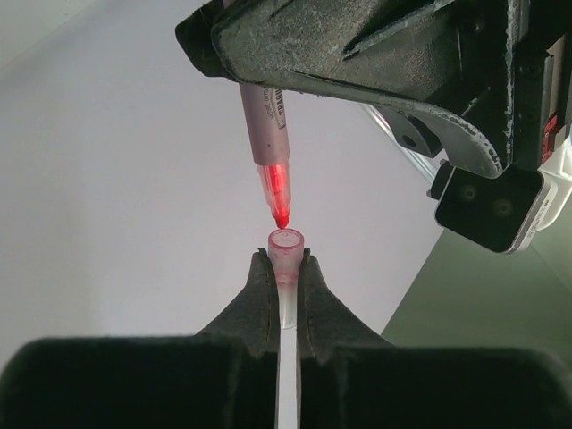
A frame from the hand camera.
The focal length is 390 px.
- pixel x=405, y=266/pixel x=549, y=305 closer to camera: Pixel x=405, y=266
- 3D distance between pixel x=500, y=184 and pixel x=335, y=329: 144 mm
- more remote of pixel x=291, y=273 and pixel x=335, y=329: Pixel x=291, y=273
- pixel x=566, y=128 distance from viewpoint: 144 mm
- measured depth of pixel x=429, y=250: 1012 mm
